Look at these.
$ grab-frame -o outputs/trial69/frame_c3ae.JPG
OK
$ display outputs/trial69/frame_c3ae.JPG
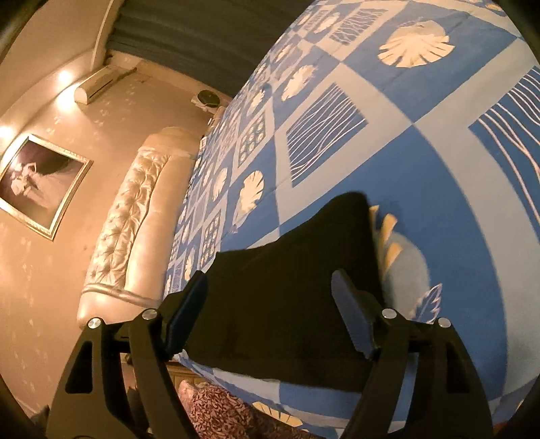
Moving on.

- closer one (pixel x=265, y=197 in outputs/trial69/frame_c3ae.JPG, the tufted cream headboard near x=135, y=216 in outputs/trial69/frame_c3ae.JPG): Pixel x=265, y=197 in outputs/trial69/frame_c3ae.JPG
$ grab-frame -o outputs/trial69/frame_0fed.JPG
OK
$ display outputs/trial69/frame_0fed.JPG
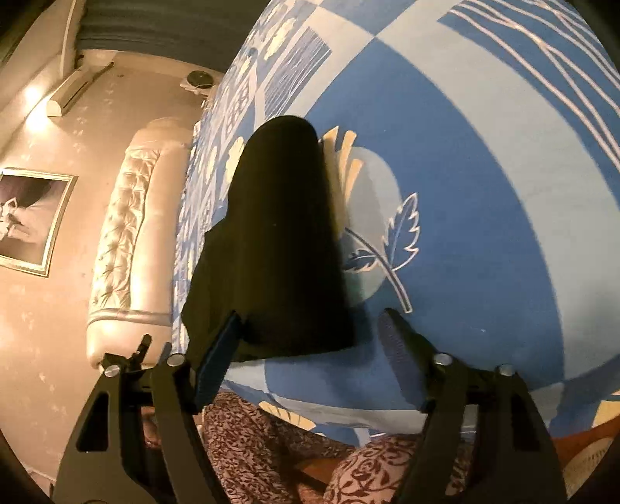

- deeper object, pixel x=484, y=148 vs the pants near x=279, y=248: The pants near x=279, y=248
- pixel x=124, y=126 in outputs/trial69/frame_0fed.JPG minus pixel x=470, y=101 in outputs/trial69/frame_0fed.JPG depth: 57 inches
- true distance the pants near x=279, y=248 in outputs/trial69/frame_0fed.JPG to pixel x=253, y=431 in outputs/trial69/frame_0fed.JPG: 16 inches
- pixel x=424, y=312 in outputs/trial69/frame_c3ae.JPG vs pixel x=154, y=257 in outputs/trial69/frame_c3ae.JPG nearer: Pixel x=424, y=312 in outputs/trial69/frame_c3ae.JPG
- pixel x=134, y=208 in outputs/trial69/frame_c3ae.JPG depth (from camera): 50 inches
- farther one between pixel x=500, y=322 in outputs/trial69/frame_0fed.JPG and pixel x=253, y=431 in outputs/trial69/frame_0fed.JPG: Pixel x=253, y=431 in outputs/trial69/frame_0fed.JPG
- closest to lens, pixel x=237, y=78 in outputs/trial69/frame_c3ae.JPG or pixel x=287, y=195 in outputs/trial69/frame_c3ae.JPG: Pixel x=287, y=195 in outputs/trial69/frame_c3ae.JPG
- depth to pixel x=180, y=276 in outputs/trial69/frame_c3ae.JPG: 32 inches
